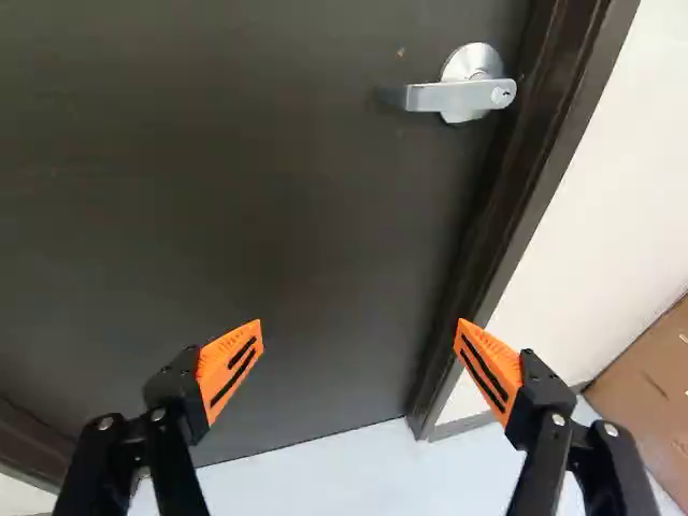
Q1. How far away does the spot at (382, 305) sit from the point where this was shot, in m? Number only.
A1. 0.534

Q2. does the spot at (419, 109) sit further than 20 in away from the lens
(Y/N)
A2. N

